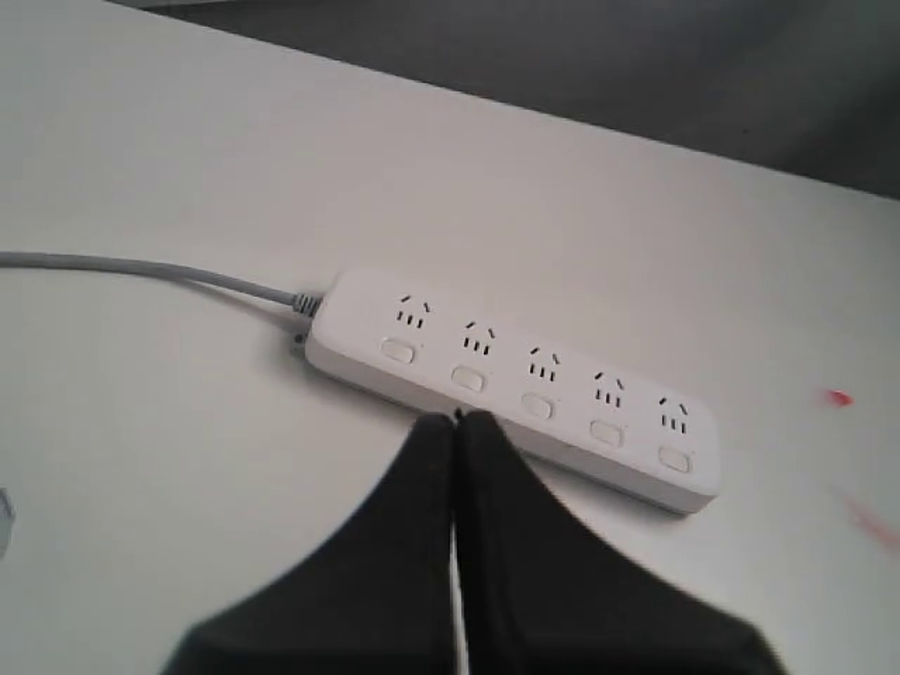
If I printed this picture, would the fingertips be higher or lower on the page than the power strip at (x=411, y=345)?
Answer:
lower
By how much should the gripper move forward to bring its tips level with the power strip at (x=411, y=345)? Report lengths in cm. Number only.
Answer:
24.4
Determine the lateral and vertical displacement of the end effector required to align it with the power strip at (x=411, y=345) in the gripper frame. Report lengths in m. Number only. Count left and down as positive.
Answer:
[+0.021, +0.080]
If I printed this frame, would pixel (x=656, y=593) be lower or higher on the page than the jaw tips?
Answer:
lower
